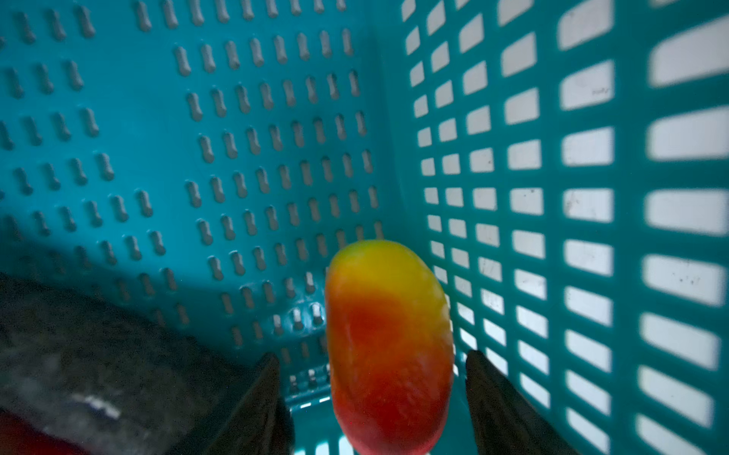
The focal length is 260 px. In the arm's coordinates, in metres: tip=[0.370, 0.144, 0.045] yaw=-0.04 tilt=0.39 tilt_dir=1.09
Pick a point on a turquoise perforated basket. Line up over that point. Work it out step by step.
Turquoise perforated basket: pixel (221, 138)
Where the gripper would land: (370, 366)
Offset right in the image ≈ -0.056 m
Offset up in the image ≈ 0.080 m
Image right, in the arm's axes = (cos(yaw), sin(yaw)) = (cos(-0.04), sin(-0.04)) = (0.999, -0.040)
Image up, in the arm's axes = (-sin(yaw), cos(yaw)) = (0.040, 0.999)
Move = offset right · image right + offset up · image up = -0.056 · (0.999, -0.040) + 0.080 · (0.040, 0.999) = (-0.053, 0.082) m
Goal = tip + move = (0.370, 0.144) + (-0.053, 0.082) = (0.317, 0.226) m
Length of the move = √((-0.053)² + 0.082²) = 0.098 m
Lined up already (within 0.02 m)? 0.098 ≥ 0.02, so no
